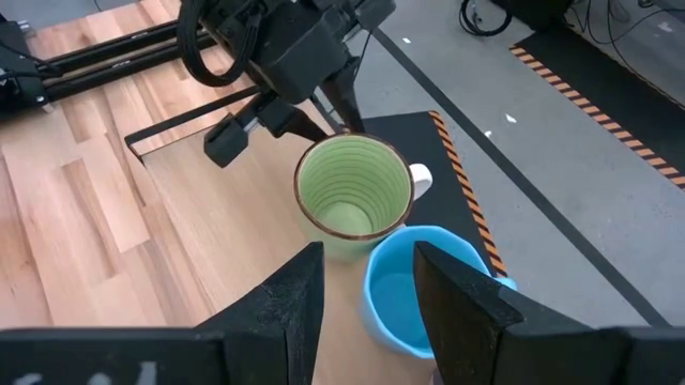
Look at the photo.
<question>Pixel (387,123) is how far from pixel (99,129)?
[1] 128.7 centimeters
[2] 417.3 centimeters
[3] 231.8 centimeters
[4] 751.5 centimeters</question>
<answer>[1] 128.7 centimeters</answer>
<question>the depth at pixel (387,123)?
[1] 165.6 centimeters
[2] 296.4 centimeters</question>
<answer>[1] 165.6 centimeters</answer>
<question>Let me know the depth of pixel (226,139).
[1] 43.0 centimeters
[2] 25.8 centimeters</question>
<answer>[2] 25.8 centimeters</answer>
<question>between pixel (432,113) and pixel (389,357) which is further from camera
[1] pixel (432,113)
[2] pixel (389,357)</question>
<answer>[1] pixel (432,113)</answer>
